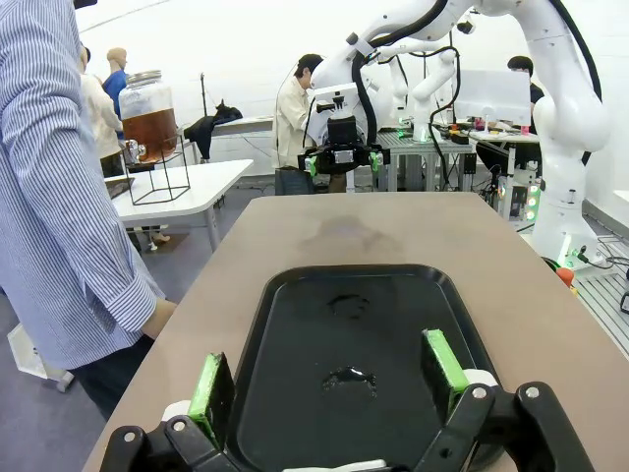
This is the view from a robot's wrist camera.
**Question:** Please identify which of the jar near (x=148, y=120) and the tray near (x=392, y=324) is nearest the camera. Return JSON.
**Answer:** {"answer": "tray"}

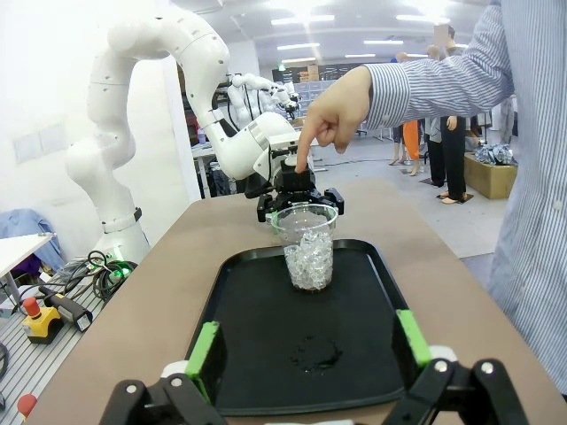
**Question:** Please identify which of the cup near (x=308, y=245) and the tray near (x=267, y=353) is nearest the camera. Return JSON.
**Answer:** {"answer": "tray"}

